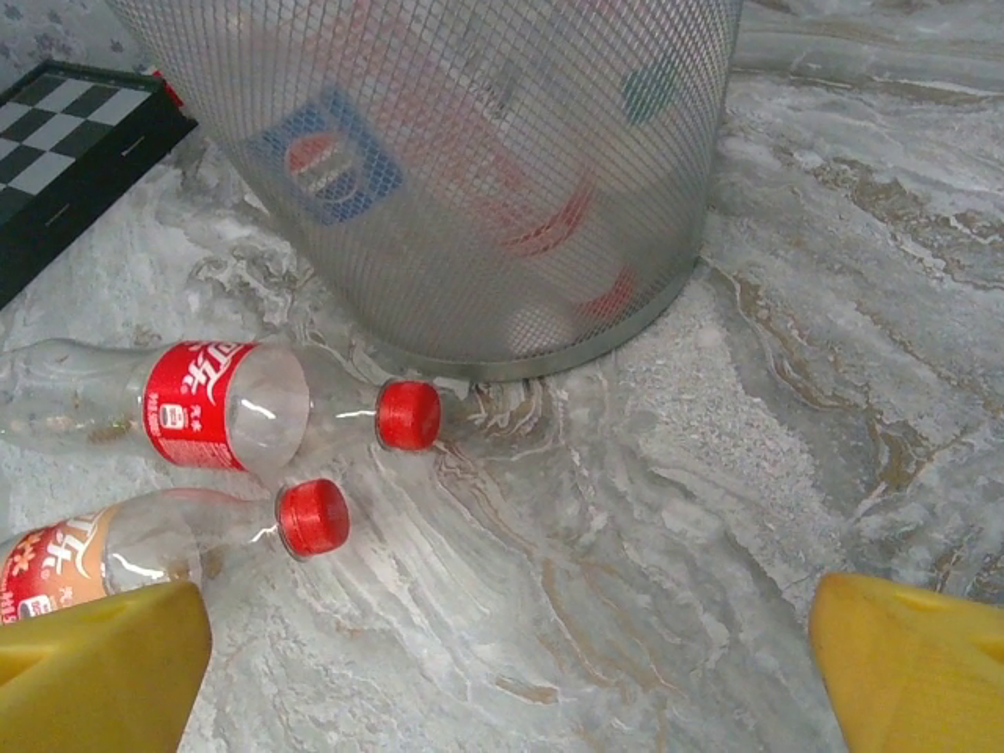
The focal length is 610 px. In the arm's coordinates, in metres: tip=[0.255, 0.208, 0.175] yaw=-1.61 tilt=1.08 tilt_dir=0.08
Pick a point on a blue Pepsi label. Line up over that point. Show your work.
Blue Pepsi label: pixel (322, 149)
Where the gripper would land: (606, 725)
Gap right in the image ≈ -0.060 m
Gap up in the image ≈ 0.147 m
Image right, in the arm's axes = (cos(yaw), sin(yaw)) = (cos(-1.61), sin(-1.61)) = (-0.039, -0.999)
Image up, in the arm's axes = (-sin(yaw), cos(yaw)) = (0.999, -0.039)
Move = gap right × image right + gap up × image up = -0.060 × (-0.039, -0.999) + 0.147 × (0.999, -0.039) = (0.149, 0.054) m
New position = tip + move = (0.255, 0.208) + (0.149, 0.054) = (0.404, 0.262) m
Length of the move = √(0.149² + 0.054²) = 0.158 m
Lined up before moving (within 0.02 m)? 0.158 ≥ 0.02, so no
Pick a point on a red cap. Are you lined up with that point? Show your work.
Red cap: pixel (311, 509)
Where the gripper would land: (606, 725)
Gap right in the image ≈ -0.104 m
Gap up in the image ≈ 0.075 m
Image right, in the arm's axes = (cos(yaw), sin(yaw)) = (cos(-1.61), sin(-1.61)) = (-0.039, -0.999)
Image up, in the arm's axes = (-sin(yaw), cos(yaw)) = (0.999, -0.039)
Move = gap right × image right + gap up × image up = -0.104 × (-0.039, -0.999) + 0.075 × (0.999, -0.039) = (0.079, 0.101) m
New position = tip + move = (0.255, 0.208) + (0.079, 0.101) = (0.334, 0.309) m
Length of the move = √(0.079² + 0.101²) = 0.128 m
Lined up (within 0.02 m)? 0.128 ≥ 0.02, so no
